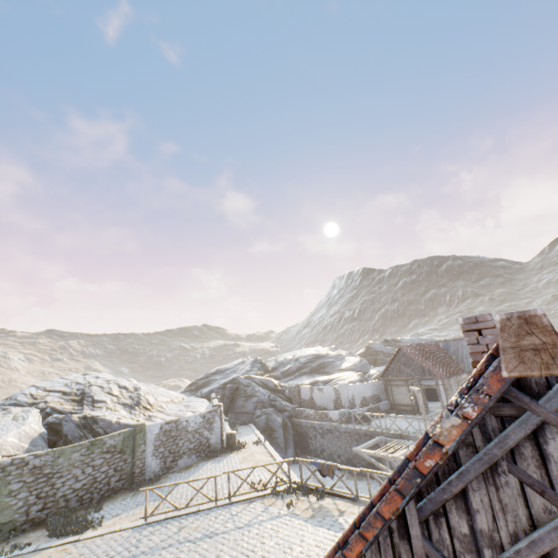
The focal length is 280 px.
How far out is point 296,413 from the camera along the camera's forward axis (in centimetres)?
2847

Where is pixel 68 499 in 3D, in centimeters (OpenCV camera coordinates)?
(-1021, 1067, 1352)

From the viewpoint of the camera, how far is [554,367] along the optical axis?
1.35m

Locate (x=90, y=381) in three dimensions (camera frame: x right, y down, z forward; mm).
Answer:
(-17295, 9386, 25562)

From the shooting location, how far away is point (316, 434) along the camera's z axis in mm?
25859

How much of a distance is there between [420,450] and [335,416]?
25929mm

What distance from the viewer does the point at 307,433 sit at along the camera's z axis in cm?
2667

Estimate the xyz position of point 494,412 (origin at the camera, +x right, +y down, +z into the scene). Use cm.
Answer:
(154, 96, 199)

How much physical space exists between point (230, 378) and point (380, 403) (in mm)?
16520

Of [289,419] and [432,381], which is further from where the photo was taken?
[289,419]

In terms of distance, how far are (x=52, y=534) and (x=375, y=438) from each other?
59.9 feet

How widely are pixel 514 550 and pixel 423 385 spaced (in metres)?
26.7

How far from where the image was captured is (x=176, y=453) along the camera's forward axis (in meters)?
17.8

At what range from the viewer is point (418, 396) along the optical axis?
19.3 metres

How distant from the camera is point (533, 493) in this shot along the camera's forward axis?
182 cm

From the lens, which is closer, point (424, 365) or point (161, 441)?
point (161, 441)

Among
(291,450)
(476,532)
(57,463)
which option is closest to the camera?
(476,532)

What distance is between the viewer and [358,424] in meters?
23.1

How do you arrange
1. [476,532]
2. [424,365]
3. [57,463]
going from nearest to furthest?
[476,532], [57,463], [424,365]

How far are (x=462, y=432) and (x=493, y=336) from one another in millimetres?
4030

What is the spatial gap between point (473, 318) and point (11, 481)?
61.9 feet

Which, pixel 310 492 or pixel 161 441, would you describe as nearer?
pixel 310 492

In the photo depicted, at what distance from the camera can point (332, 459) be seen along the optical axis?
23.8 m
